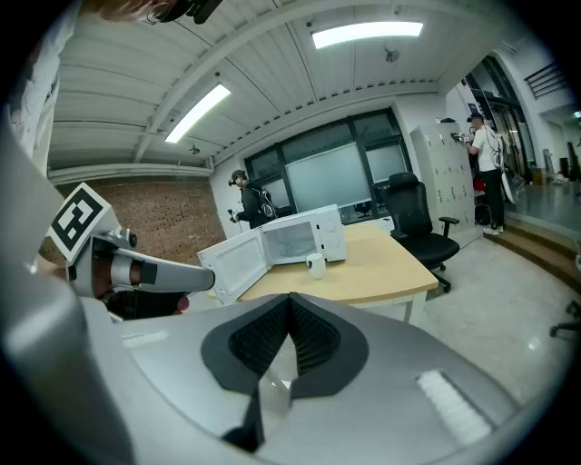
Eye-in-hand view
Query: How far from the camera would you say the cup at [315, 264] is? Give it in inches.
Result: It's about 21.2in away.
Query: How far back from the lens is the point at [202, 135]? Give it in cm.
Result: 211.8cm or so.
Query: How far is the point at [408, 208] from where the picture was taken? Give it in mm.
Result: It's 1146mm away.
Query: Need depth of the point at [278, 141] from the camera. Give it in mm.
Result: Roughly 2857mm.
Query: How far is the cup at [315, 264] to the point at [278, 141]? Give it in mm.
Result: It's about 3233mm.
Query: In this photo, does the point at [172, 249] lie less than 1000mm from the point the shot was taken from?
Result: No
